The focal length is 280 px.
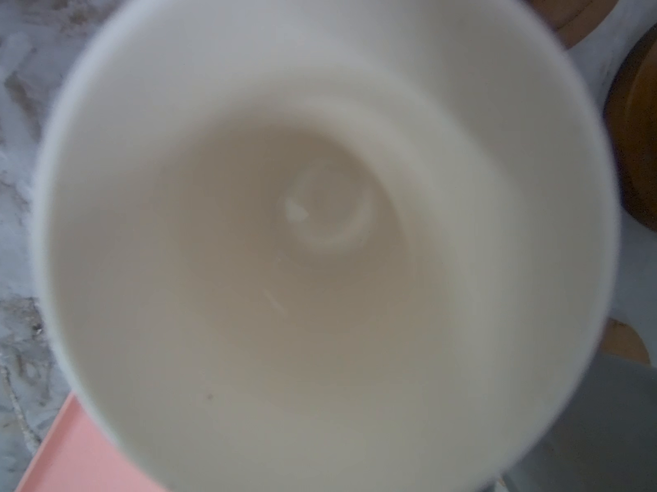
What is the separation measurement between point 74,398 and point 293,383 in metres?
0.156

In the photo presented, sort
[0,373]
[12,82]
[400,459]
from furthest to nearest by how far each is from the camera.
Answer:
[0,373], [12,82], [400,459]

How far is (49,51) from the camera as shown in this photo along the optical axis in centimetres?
13.3

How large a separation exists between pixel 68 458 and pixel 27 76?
0.202 metres

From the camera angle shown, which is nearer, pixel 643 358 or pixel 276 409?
pixel 276 409

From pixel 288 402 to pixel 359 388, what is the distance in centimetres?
1.7

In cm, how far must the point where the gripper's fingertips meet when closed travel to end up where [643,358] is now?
17.6

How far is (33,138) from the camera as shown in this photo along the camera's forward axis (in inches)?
5.46

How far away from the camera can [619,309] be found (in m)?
0.155

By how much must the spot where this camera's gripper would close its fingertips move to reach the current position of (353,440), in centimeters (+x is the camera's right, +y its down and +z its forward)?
(0.8, -1.3, -3.9)

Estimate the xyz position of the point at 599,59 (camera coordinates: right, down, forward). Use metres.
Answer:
(0.130, -0.084, 0.138)

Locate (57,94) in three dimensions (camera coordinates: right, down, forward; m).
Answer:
(-0.140, -0.073, 0.136)

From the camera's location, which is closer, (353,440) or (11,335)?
(353,440)

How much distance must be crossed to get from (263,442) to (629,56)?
0.700 feet

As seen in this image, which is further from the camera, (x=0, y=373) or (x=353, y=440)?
(x=0, y=373)

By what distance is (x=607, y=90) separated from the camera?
14.0cm

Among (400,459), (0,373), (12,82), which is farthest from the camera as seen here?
(0,373)

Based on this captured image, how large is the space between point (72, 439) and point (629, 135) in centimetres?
33.2

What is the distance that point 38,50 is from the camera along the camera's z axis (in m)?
0.133

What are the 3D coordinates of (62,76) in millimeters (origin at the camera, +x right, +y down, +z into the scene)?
(-137, -81, 135)

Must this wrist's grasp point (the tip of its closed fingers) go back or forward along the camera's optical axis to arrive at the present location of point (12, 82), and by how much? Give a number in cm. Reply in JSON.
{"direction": "forward", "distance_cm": 3.9}

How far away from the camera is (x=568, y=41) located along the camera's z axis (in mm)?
127

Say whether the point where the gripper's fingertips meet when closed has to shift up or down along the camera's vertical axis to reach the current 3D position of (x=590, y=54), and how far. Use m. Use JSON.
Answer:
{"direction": "up", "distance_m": 0.136}

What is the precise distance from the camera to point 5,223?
0.144 metres

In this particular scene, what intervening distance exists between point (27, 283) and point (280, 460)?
18.8 centimetres

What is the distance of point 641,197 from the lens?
5.48 inches

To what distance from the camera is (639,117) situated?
0.438ft
